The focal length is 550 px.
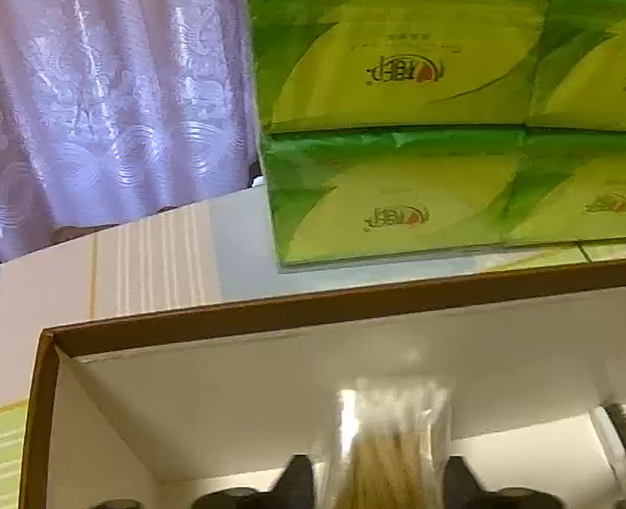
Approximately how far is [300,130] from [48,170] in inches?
43.52

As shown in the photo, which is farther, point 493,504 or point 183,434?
point 183,434

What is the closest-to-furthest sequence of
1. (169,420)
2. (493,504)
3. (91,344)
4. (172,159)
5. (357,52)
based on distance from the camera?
1. (493,504)
2. (91,344)
3. (169,420)
4. (357,52)
5. (172,159)

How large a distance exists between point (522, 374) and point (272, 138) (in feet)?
0.493

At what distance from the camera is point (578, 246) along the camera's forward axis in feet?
1.032

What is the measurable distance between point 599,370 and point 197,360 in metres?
0.156

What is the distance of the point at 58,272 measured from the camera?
317mm

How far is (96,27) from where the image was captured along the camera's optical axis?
0.967 meters

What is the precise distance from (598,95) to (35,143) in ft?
3.832

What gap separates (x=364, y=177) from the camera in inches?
10.66

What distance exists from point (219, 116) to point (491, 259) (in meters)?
0.967

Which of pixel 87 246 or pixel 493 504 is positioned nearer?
pixel 493 504

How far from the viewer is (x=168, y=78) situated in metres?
1.084

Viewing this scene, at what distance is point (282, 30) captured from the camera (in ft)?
0.714

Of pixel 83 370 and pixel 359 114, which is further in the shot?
pixel 359 114

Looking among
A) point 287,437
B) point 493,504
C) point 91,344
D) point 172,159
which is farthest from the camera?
point 172,159

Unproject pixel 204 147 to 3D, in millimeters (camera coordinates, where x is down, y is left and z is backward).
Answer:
(-245, 246, -1219)

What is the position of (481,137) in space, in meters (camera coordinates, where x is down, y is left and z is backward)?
(-0.059, -0.081, -0.258)

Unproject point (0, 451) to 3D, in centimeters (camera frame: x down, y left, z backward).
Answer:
(9.2, 16.3, -23.6)

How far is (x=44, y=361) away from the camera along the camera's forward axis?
13.8 cm

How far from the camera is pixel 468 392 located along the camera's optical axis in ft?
0.640

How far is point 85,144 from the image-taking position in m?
1.143

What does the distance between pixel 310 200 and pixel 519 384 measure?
137 mm
